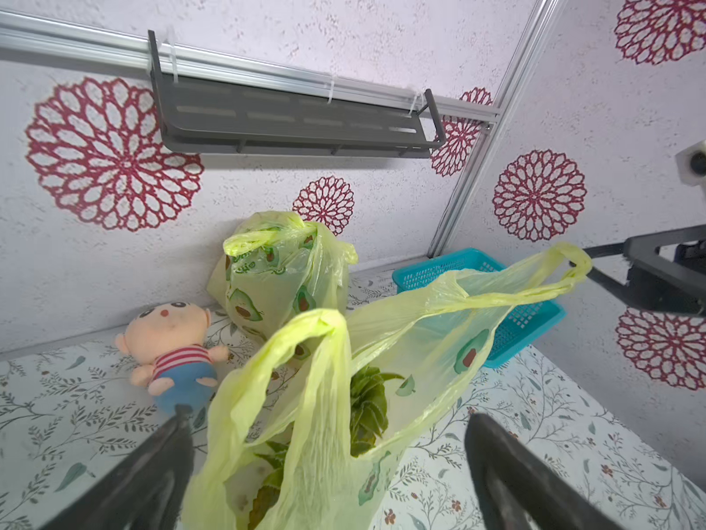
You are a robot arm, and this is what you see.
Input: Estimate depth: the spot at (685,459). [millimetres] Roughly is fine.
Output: 629 millimeters.
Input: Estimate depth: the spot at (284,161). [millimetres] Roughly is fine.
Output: 525 millimeters.
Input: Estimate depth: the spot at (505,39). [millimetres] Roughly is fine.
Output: 661 millimeters.
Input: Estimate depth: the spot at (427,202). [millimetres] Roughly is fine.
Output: 843 millimeters.
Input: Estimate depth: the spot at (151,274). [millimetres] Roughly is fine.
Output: 489 millimeters.
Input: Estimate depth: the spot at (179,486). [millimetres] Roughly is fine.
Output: 85 millimeters.
